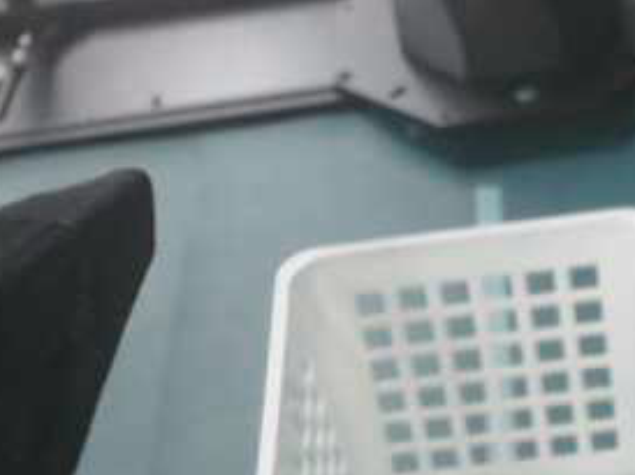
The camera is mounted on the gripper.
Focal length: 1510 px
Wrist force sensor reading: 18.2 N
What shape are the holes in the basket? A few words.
Roughly square
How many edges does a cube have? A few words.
Twelve edges
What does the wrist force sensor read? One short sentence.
The wrist force sensor reads 18.2 N.
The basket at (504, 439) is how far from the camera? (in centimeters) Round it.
The basket at (504, 439) sits about 58 centimeters away.
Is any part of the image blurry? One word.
Yes
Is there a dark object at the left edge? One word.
Yes
